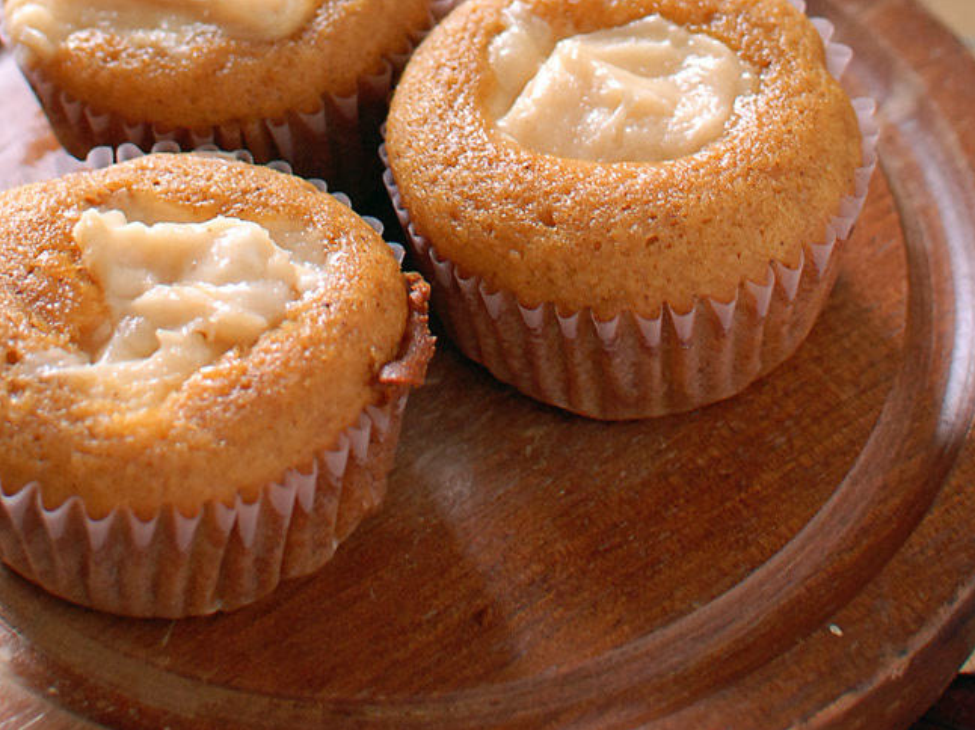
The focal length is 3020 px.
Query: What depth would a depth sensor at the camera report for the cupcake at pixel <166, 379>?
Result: Its depth is about 16.2 inches.
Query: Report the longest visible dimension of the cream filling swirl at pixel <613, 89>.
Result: Probably 1.5 inches.
